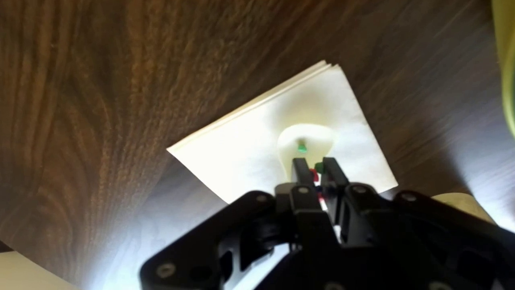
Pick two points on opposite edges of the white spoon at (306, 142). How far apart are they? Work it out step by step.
True size ~ 4.2 cm
Edge pixels: (280, 160), (330, 128)
Size in pixels = sqrt((330 - 280)**2 + (160 - 128)**2) = 59 px
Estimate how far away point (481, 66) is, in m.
0.164
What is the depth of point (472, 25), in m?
0.149
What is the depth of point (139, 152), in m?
0.208
